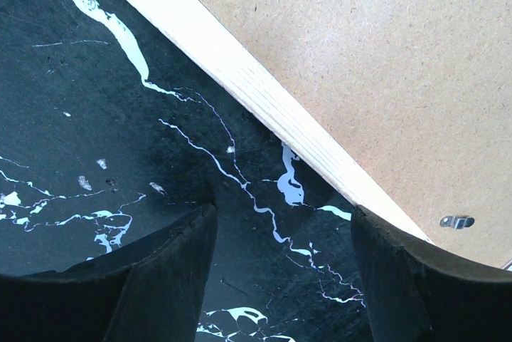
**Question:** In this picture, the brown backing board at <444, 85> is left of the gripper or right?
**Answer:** Right

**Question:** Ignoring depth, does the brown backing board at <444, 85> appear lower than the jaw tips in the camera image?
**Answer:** No

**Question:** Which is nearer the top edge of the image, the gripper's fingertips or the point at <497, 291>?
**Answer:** The gripper's fingertips

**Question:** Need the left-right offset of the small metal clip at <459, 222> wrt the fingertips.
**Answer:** Right by 0.107 m

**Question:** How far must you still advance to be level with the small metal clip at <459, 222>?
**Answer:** 0.014 m

